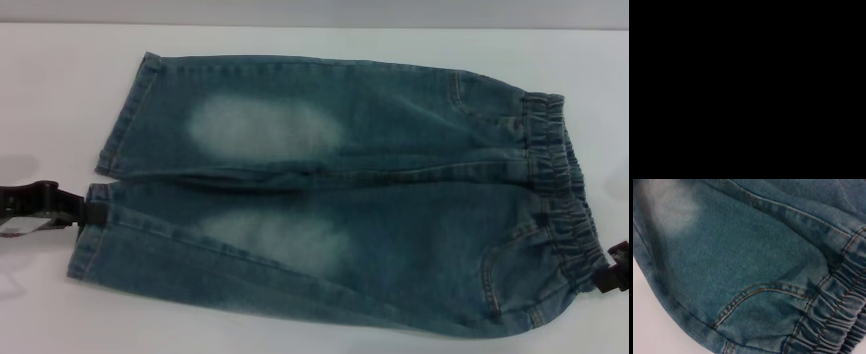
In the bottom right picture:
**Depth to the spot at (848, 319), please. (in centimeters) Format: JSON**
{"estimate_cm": 28.6}

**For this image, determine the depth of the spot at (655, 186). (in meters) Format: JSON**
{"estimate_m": 0.403}

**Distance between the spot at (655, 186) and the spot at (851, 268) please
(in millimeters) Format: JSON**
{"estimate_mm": 358}

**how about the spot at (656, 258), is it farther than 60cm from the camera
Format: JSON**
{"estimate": false}

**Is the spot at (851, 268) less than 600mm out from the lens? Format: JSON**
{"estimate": true}

